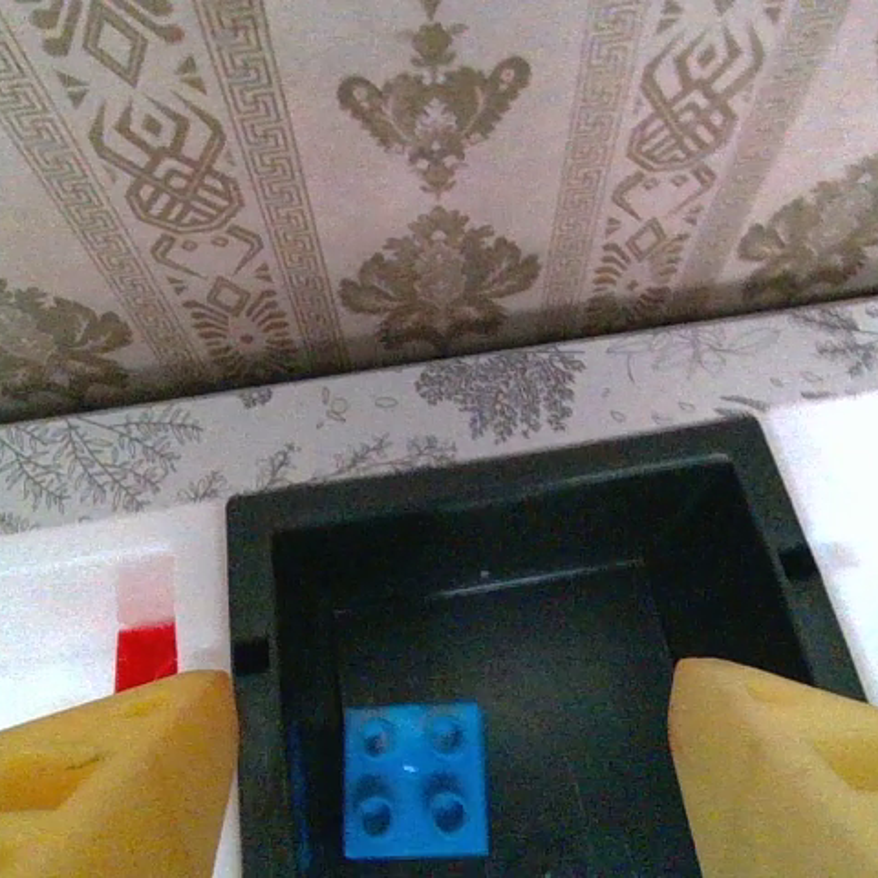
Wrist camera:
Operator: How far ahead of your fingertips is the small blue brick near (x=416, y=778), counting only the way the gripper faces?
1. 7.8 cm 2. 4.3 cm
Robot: 2. 4.3 cm
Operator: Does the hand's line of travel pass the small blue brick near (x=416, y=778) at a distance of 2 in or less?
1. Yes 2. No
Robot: 2. No
